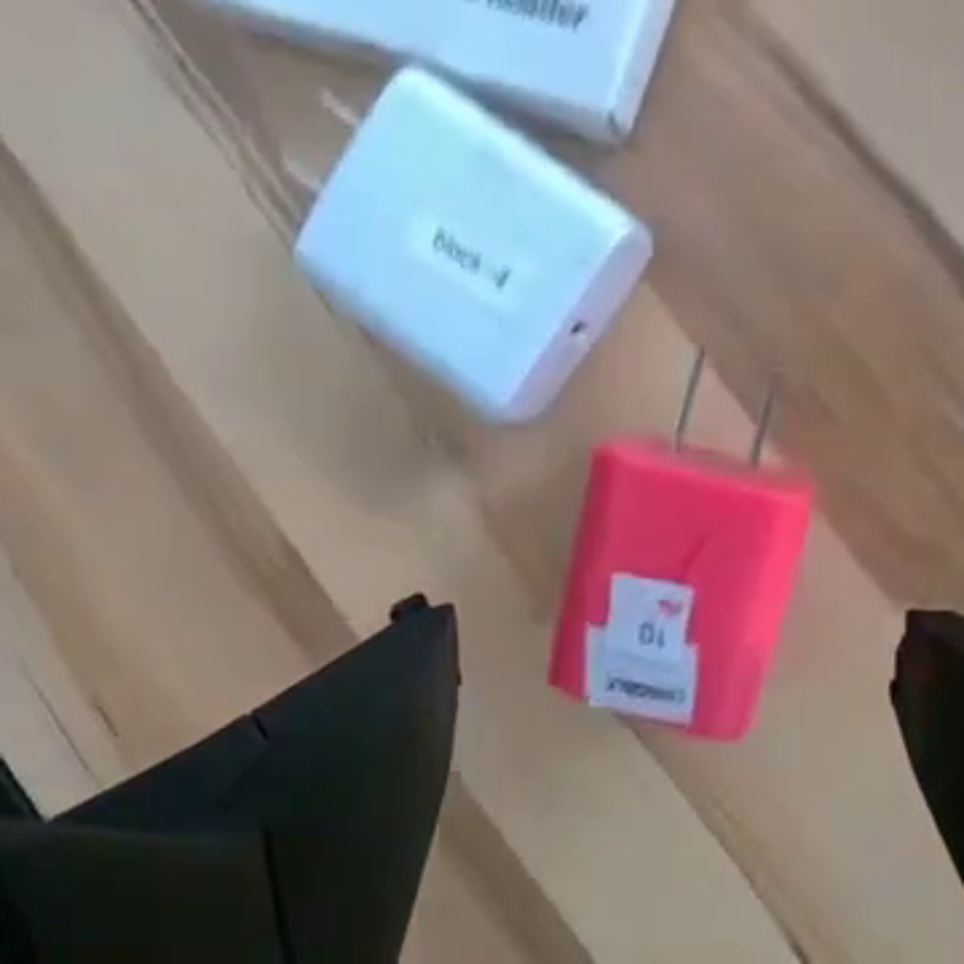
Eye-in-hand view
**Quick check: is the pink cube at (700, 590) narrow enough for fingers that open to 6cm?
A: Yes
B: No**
A

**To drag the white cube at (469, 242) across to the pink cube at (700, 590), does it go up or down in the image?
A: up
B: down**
B

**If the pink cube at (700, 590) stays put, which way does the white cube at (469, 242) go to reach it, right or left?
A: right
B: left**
A

